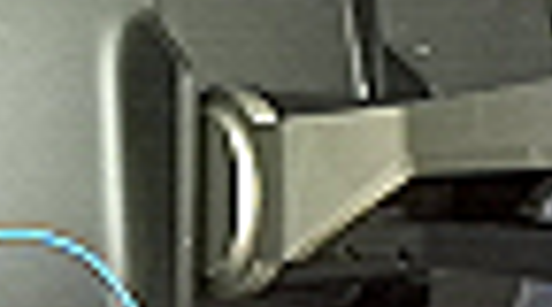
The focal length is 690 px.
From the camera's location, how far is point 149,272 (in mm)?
405

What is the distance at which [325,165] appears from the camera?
0.334m

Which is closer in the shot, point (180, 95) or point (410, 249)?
point (410, 249)

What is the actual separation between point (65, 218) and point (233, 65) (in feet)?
0.601

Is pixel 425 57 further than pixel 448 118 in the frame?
Yes

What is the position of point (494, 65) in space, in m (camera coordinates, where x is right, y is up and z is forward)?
(0.189, 0.076, 0.630)

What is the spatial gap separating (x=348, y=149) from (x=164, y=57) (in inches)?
5.62

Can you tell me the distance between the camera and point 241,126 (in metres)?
0.378

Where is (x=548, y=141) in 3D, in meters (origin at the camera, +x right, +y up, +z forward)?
(0.095, 0.004, 0.253)

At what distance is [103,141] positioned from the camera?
411 millimetres

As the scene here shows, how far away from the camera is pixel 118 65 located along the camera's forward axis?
422mm

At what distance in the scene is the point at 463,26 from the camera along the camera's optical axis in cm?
61.4

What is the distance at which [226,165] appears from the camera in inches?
15.07

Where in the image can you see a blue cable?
(19,234)

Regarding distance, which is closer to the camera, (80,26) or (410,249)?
(410,249)

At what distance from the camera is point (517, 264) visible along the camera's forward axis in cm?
27.4

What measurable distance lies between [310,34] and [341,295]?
0.677 feet

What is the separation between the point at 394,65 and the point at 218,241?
241mm
